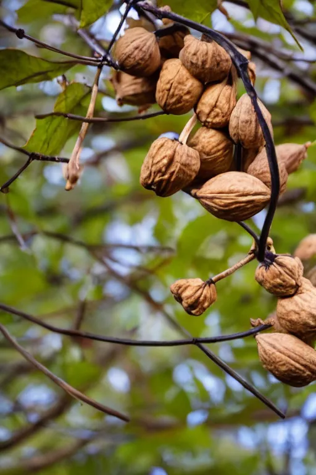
Q1. What is the distance between the camera and the nut stem @ 232,268?
(a) 772 millimeters
(b) 474 millimeters
A1. (b)

Q2. The thin twig @ 99,118 — real length?
(a) 151 millimeters
(b) 76 millimeters
A2. (b)

Q3. Pick the nearer of the brown nut @ 233,196 and the green leaf @ 58,125.
(a) the green leaf
(b) the brown nut
A3. (b)

Q4. From this photo, how wide is the brown nut @ 233,196?
(a) 26 millimeters
(b) 16 millimeters
(c) 10 millimeters
A4. (a)

Q5. Looking at the thin twig @ 99,118, how wide is it?
A5. 3 millimeters

Q6. Let me know the length of the brown nut @ 233,196.
(a) 64 millimeters
(b) 18 millimeters
(c) 42 millimeters
(d) 27 millimeters
A6. (c)

Q7. How far does the nut stem @ 232,268 extend at its longest?
(a) 6 millimeters
(b) 28 millimeters
(c) 60 millimeters
(d) 14 millimeters
A7. (b)

Q8. how wide the nut stem @ 232,268 is?
A8. 3 millimeters

